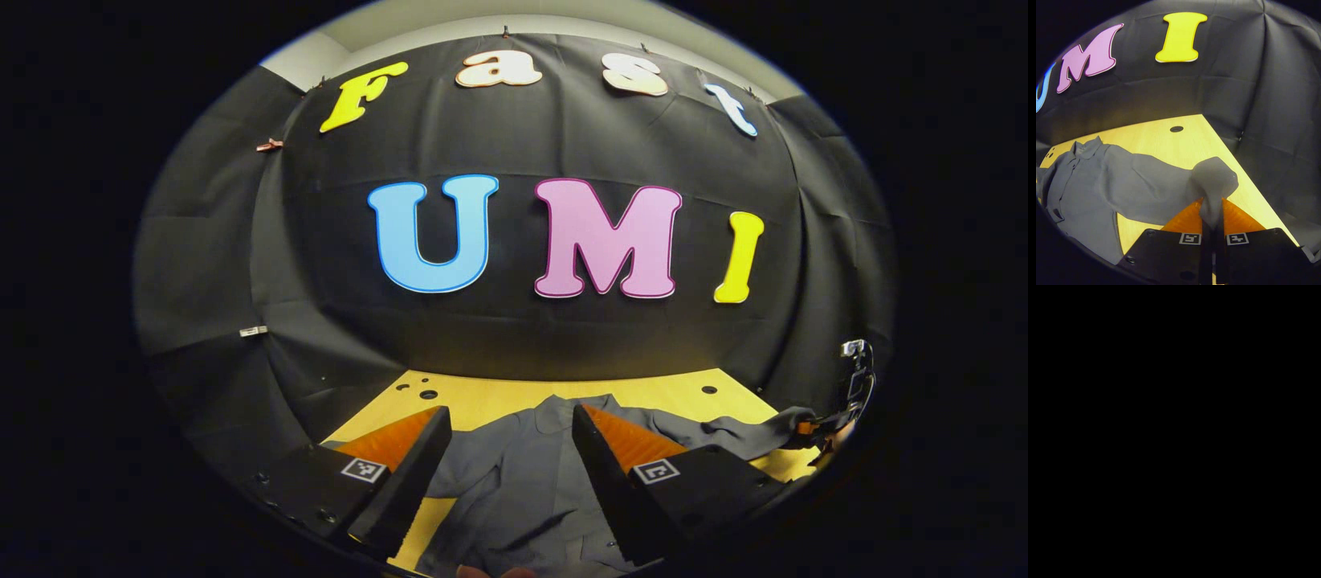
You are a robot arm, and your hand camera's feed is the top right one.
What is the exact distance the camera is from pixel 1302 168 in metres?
0.287

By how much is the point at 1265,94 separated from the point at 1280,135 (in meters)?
0.196

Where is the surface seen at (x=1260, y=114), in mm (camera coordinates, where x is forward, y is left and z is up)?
(425, -326, 135)

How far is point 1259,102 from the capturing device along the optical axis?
1.377 ft

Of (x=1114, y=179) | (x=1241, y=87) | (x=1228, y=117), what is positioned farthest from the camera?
(x=1228, y=117)

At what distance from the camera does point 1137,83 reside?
448mm

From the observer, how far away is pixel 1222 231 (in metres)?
0.072

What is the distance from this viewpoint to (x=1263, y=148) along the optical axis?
435 mm

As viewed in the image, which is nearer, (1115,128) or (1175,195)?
(1175,195)

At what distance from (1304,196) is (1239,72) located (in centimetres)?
67.7

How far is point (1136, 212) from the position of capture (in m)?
0.193

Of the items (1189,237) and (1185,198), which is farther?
(1185,198)

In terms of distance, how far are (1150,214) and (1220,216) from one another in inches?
5.80

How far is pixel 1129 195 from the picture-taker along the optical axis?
0.227 meters

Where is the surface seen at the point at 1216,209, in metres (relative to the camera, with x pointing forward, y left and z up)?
(0.107, -0.034, -0.077)

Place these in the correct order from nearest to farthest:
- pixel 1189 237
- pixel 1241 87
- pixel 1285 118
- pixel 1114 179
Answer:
pixel 1189 237 < pixel 1114 179 < pixel 1285 118 < pixel 1241 87

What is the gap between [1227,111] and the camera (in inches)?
21.94

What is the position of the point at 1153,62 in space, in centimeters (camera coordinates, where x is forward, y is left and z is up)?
(38.9, 12.0, 34.1)

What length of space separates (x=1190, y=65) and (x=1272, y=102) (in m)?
0.363

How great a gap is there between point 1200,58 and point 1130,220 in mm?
606

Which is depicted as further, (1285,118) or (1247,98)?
(1247,98)

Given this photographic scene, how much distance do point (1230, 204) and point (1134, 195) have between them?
0.190 m

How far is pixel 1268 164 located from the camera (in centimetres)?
42.6
